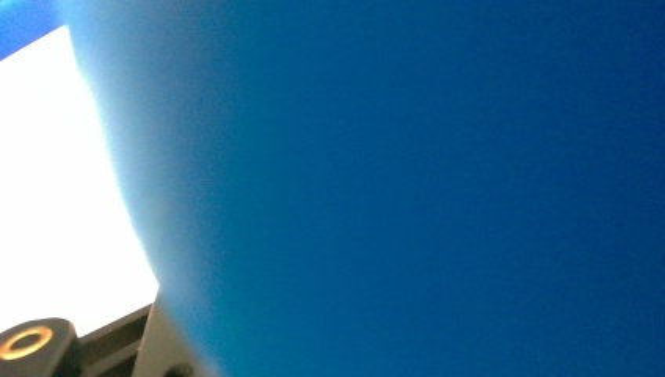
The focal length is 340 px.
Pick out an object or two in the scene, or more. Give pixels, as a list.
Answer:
- bottle (432, 195)

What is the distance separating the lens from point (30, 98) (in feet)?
1.032

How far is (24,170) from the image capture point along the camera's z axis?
0.884 ft

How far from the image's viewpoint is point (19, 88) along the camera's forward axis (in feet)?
1.056

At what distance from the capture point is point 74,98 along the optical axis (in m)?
0.310

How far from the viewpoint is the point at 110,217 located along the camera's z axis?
0.800 ft

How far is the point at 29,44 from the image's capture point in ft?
1.178

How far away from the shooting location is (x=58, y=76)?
32.9cm

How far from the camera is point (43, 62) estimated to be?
0.343 m
